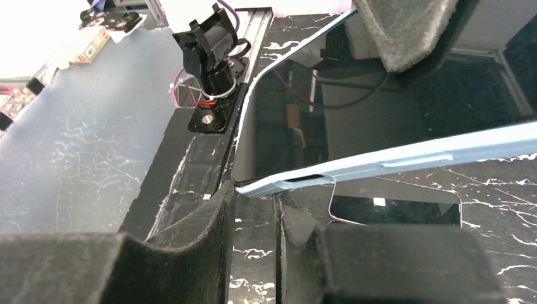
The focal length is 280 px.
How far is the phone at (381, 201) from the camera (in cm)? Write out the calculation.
Real span ≈ 15.4 cm
Edge pixels: (331, 200), (460, 203)
Span in pixels = sqrt((460 - 331)^2 + (203 - 200)^2) = 129 px
Distance = focal length * real span / span in pixels = 280 * 15.4 / 129 = 33.4 cm
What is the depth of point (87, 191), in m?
0.43
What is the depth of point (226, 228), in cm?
11.1
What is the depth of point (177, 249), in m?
0.05
